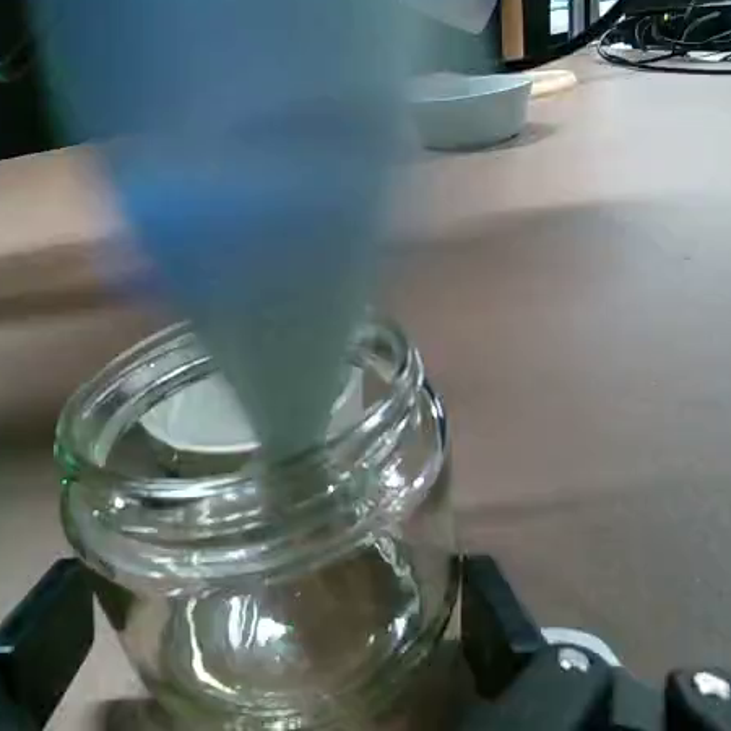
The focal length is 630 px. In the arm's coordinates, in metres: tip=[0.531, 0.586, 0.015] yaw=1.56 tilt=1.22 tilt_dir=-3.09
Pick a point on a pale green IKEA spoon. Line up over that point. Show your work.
Pale green IKEA spoon: at (265, 293)
Where the gripper would land: (281, 564)
Error right in the picture ≈ 0.011 m (as if seen from straight overhead; perspective puts the point's pixel left of the landing spot)
Error up in the picture ≈ 0.001 m
Picture right, in the arm's axes = (cos(yaw), sin(yaw)) = (cos(1.56), sin(1.56)) = (0.011, 1.000)
Picture up, in the arm's axes = (-sin(yaw), cos(yaw)) = (-1.000, 0.011)
Move = error right * picture right + error up * picture up = 0.011 * (0.011, 1.000) + 0.001 * (-1.000, 0.011) = (-0.001, 0.011) m
New position = tip + move = (0.531, 0.586) + (-0.001, 0.011) = (0.530, 0.597) m
Length of the move = sqrt((-0.001)^2 + 0.011^2) = 0.011 m
Lined up before moving (within 0.02 m)? 0.011 < 0.02, so yes
